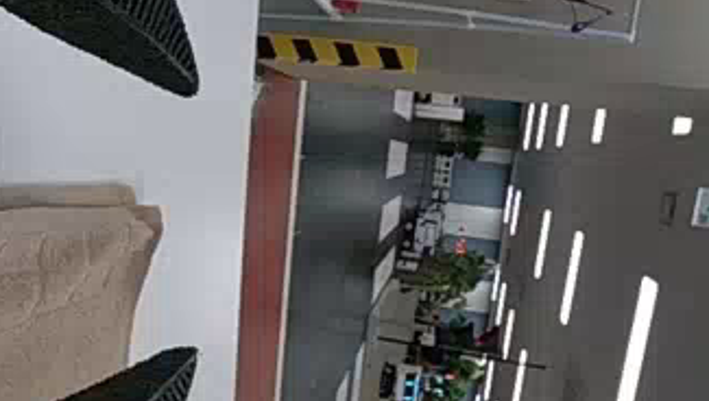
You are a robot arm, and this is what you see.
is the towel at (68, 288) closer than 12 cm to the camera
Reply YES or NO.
NO.

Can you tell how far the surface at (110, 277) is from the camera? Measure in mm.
345 mm.

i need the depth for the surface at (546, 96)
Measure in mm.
2344 mm.

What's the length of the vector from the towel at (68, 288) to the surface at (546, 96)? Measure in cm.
241.1 cm.

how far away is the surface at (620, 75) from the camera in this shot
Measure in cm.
178.5 cm.

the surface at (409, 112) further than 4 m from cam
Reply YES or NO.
YES.

